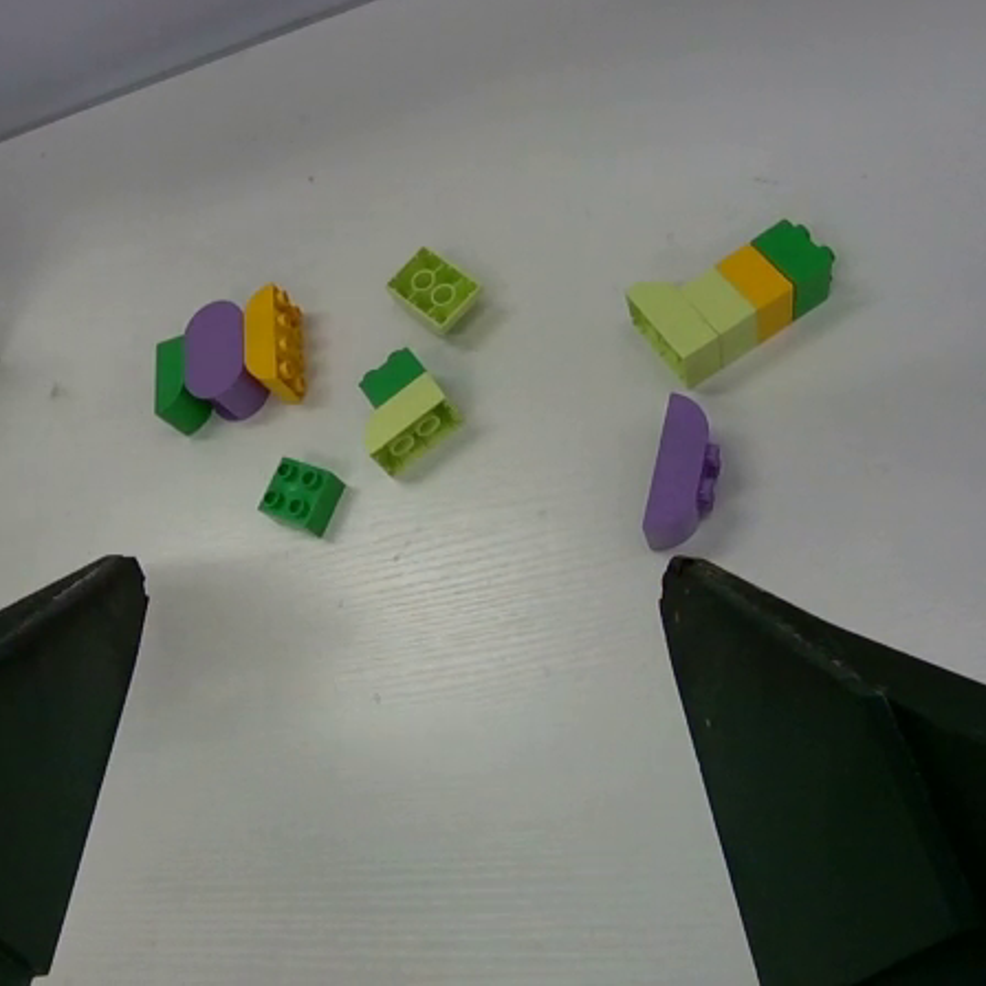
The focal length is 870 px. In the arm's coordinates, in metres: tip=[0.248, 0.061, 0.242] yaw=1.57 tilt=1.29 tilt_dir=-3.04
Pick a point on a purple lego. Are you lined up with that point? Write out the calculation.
Purple lego: at (685, 463)
Going straight down, the gripper lands at: (612, 729)
Gap right in the image ≈ 0.045 m
Gap up in the image ≈ 0.101 m
Image right, in the arm's axes = (cos(yaw), sin(yaw)) = (cos(1.57), sin(1.57)) = (0.001, 1.000)
Image up, in the arm's axes = (-sin(yaw), cos(yaw)) = (-1.000, 0.001)
Move = gap right · image right + gap up · image up = 0.045 · (0.001, 1.000) + 0.101 · (-1.000, 0.001) = (-0.101, 0.045) m
Goal = tip + move = (0.248, 0.061) + (-0.101, 0.045) = (0.147, 0.106) m
Length of the move = √((-0.101)² + 0.045²) = 0.111 m
Lined up (within 0.02 m)? 0.111 ≥ 0.02, so no
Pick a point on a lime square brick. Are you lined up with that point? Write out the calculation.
Lime square brick: at (665, 320)
Going straight down, the gripper lands at: (612, 729)
Gap right in the image ≈ 0.045 m
Gap up in the image ≈ 0.172 m
Image right, in the arm's axes = (cos(yaw), sin(yaw)) = (cos(1.57), sin(1.57)) = (0.001, 1.000)
Image up, in the arm's axes = (-sin(yaw), cos(yaw)) = (-1.000, 0.001)
Move = gap right · image right + gap up · image up = 0.045 · (0.001, 1.000) + 0.172 · (-1.000, 0.001) = (-0.172, 0.045) m
Goal = tip + move = (0.248, 0.061) + (-0.172, 0.045) = (0.076, 0.106) m
Length of the move = √((-0.172)² + 0.045²) = 0.178 m
Lined up (within 0.02 m)? 0.178 ≥ 0.02, so no
